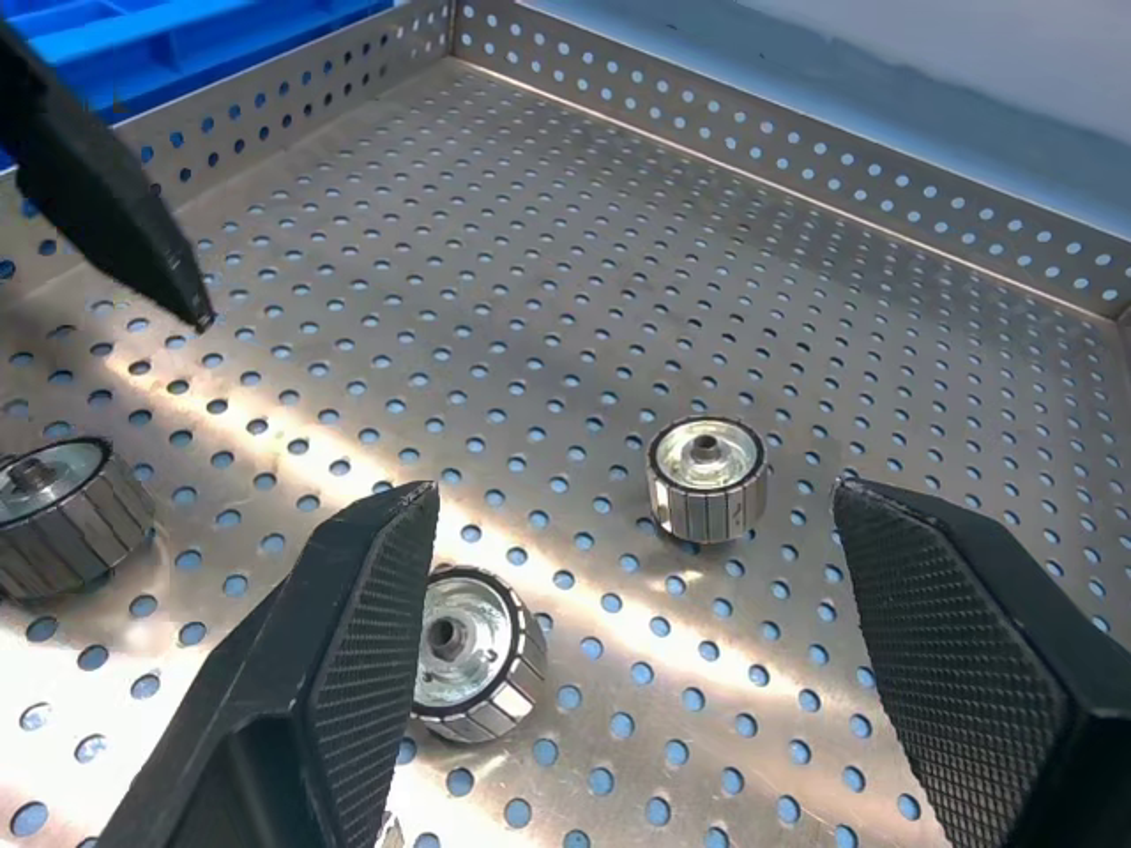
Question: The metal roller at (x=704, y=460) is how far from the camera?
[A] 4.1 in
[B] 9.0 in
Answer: B

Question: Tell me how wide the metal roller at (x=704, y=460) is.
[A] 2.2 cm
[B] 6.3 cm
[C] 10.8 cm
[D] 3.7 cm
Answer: D

